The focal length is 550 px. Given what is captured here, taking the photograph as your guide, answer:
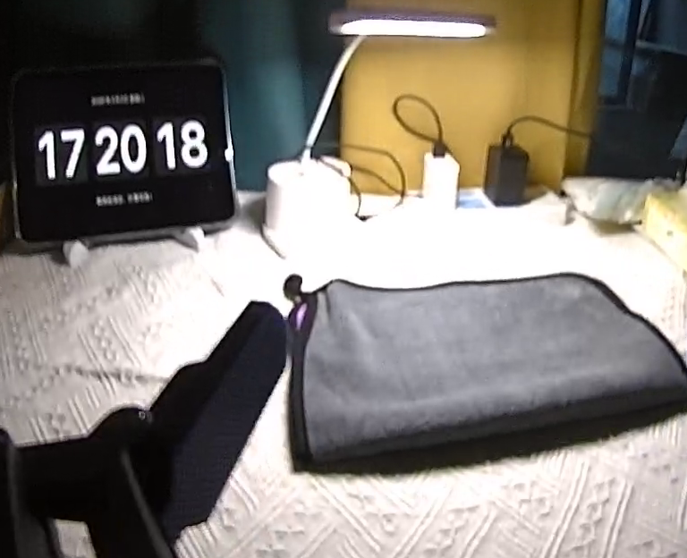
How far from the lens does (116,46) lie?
1.841ft

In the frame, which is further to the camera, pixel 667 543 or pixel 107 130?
pixel 107 130

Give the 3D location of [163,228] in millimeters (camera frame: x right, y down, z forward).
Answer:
(-196, -46, 571)

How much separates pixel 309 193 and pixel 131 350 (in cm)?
25.2

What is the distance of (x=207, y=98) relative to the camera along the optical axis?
0.579m

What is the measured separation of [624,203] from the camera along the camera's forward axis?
1.908 ft

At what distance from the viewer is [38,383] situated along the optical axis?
381 millimetres

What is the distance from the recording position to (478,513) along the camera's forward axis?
312 millimetres

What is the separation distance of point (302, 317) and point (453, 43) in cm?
34.4

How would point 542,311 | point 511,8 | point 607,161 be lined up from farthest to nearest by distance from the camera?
1. point 607,161
2. point 511,8
3. point 542,311

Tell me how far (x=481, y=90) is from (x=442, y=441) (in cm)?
41.8

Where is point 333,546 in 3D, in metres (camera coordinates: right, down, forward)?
(-0.015, 0.156, 0.295)

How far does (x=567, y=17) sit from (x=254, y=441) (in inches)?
20.86

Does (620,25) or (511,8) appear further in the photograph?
(620,25)

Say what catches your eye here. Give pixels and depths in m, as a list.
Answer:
- tablet clock [122, 151]: 0.549 m
- white knitted tablecloth [471, 548]: 0.289 m
- grey towel [488, 367]: 0.413 m
- lit desk lamp [413, 22]: 0.381 m

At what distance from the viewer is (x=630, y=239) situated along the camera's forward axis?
60.3 cm

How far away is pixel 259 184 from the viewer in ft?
2.215

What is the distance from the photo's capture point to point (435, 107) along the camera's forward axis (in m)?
0.613
